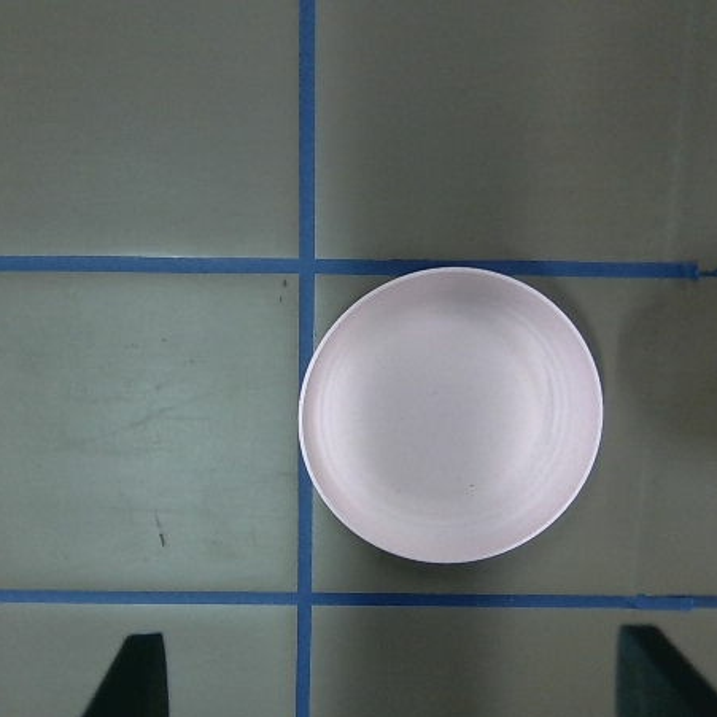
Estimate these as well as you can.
Q1. How far must you still advance to be level with the plate seen at 453,398?
A1. Approx. 346 millimetres.

Q2. pointing at the plate seen at 453,398: required horizontal and vertical move
A2. Right by 73 millimetres, then up by 11 millimetres.

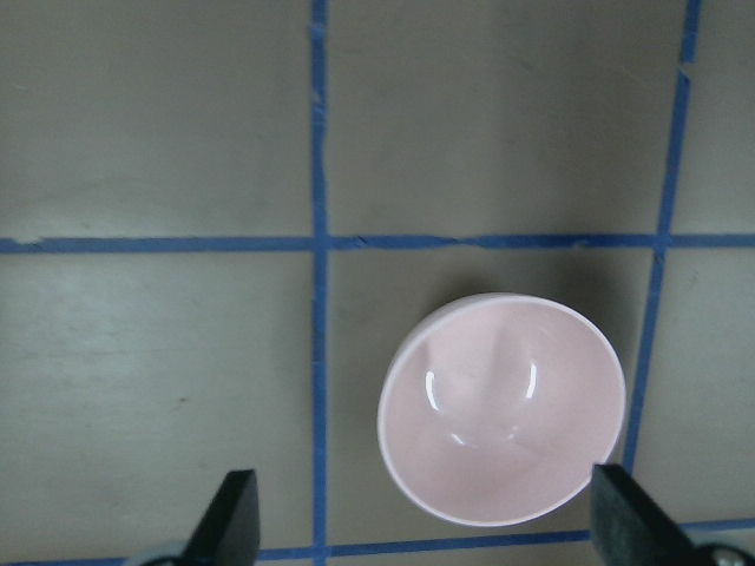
Q3. How far must you still advance to be level with the bowl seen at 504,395?
A3. Approx. 228 millimetres.

